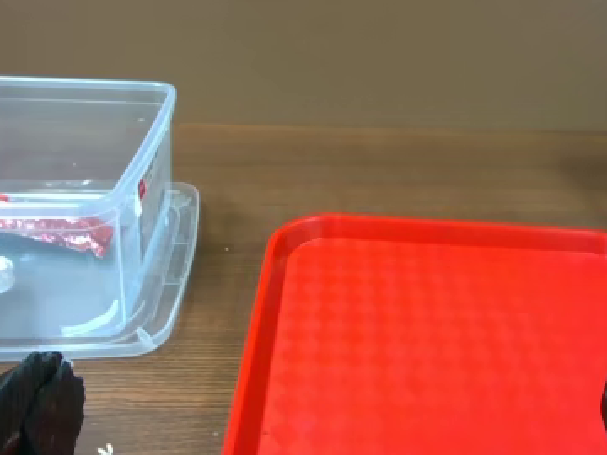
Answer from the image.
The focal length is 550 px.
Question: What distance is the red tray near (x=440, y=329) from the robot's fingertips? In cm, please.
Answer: approximately 26.7 cm

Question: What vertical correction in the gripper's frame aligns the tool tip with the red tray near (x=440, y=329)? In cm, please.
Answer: 16.3 cm down

